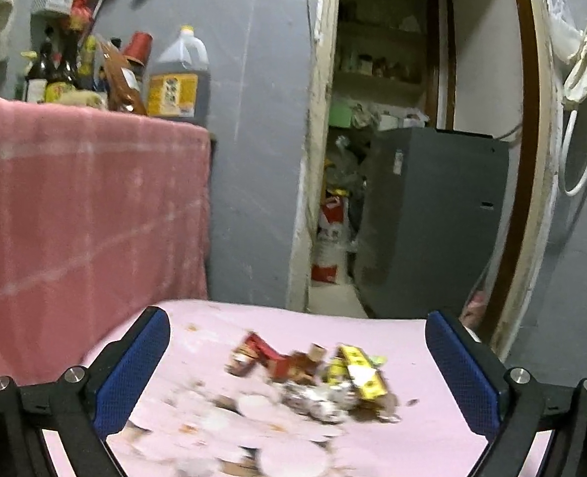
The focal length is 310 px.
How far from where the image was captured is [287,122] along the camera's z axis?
662 millimetres

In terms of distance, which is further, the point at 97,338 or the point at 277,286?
the point at 277,286

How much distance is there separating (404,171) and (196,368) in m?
1.009

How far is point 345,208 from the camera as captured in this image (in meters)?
1.668

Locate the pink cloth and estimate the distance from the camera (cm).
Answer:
(417, 458), 17.5 cm

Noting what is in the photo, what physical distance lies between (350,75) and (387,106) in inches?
12.93

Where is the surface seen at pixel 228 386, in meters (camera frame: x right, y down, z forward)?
(-0.060, 0.138, 0.256)

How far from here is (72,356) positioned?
9.27 inches

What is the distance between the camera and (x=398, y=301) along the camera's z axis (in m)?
1.192

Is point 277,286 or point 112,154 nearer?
point 112,154

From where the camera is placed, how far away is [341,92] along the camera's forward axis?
180.2 cm

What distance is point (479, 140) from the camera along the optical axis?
39.48 inches

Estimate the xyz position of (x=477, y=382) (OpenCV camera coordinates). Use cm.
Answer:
(4.9, 3.9, 6.4)

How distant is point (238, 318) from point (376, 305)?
3.296ft

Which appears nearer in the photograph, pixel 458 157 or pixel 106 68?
pixel 106 68

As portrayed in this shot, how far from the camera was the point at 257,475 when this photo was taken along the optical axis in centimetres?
16.1

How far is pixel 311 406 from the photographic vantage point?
22.9 cm

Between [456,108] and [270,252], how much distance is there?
5.116 ft
